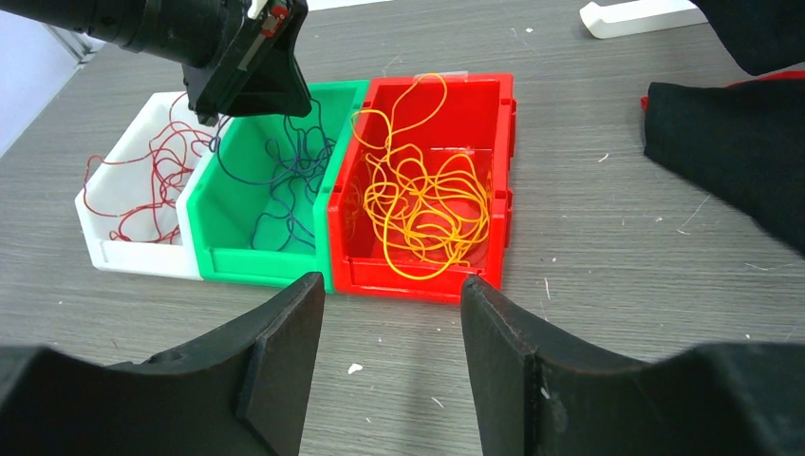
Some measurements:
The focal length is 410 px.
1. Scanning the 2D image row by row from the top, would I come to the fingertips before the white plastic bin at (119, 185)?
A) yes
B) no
B
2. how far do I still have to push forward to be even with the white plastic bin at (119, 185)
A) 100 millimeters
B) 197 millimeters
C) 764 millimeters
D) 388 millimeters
B
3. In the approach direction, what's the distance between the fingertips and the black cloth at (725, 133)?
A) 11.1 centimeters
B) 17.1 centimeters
B
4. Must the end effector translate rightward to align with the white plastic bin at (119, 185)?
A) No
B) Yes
A
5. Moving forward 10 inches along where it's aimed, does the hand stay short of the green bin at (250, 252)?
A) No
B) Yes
A
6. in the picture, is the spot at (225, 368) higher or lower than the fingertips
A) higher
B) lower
B
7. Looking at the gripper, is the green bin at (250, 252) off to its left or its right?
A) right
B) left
B
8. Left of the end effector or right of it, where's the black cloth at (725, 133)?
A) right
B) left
A
